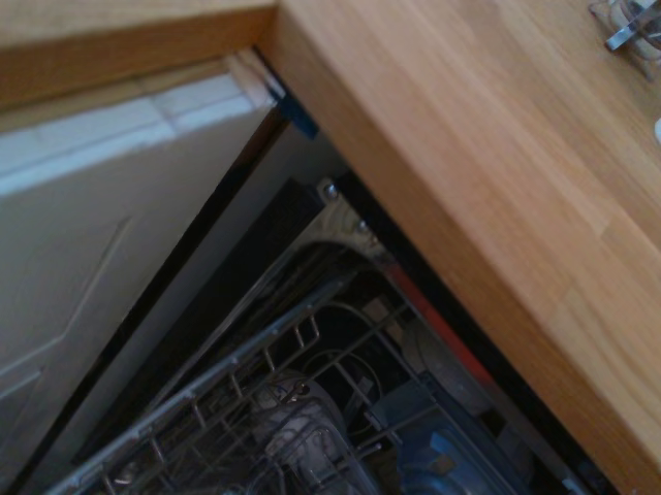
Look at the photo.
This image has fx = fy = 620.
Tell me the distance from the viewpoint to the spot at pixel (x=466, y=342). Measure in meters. 0.328
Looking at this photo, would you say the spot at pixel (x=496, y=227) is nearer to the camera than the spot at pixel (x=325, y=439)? yes
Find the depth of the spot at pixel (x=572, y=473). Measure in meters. 0.333
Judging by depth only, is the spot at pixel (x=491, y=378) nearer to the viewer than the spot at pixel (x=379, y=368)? yes
